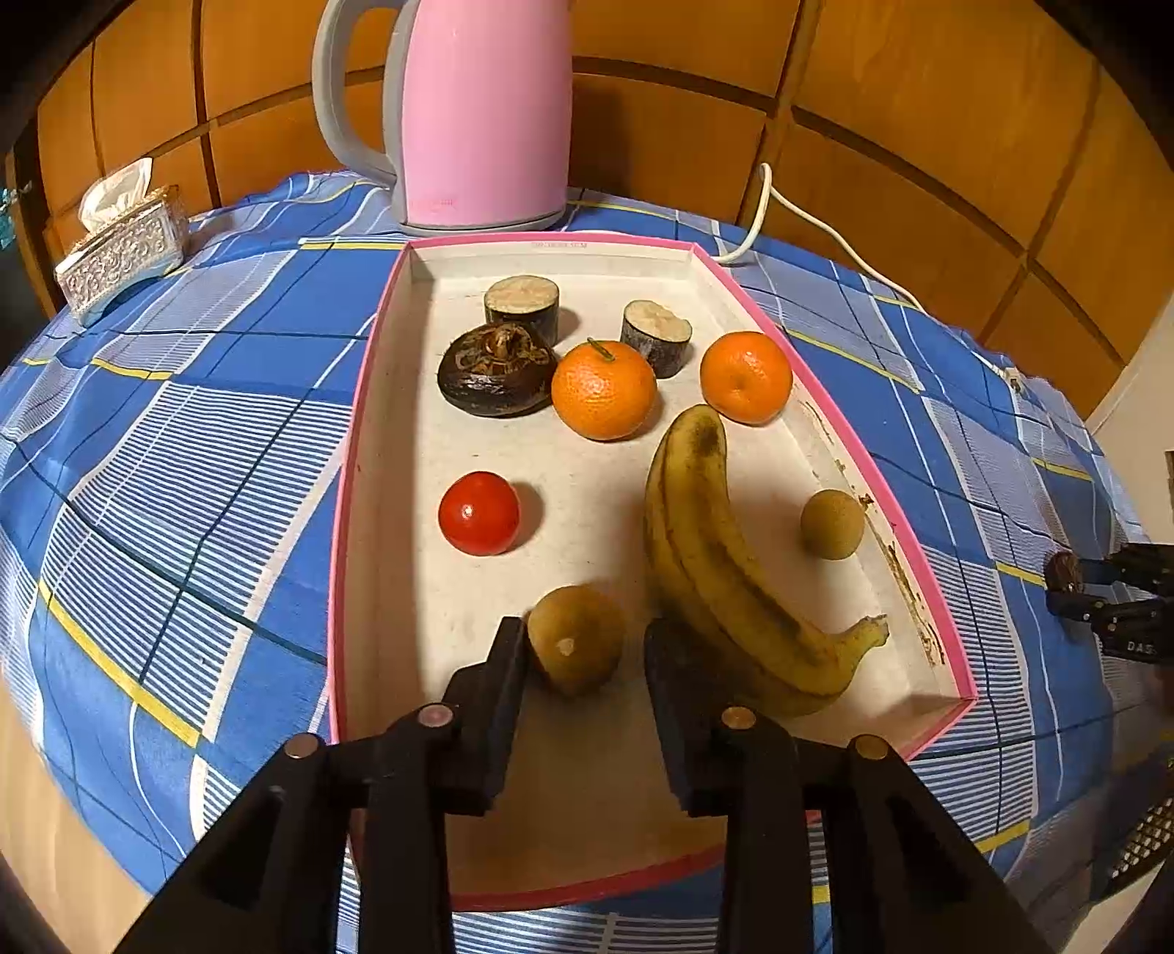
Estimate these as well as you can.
- Set the gripper width for the red tomato: how wide is it?
- ~2.5 centimeters
- Say the depth of the tray at pixel 585,820.
- ~10.2 centimeters
- the red tomato vs the brown-green round fruit at pixel 833,514, which is further away
- The brown-green round fruit
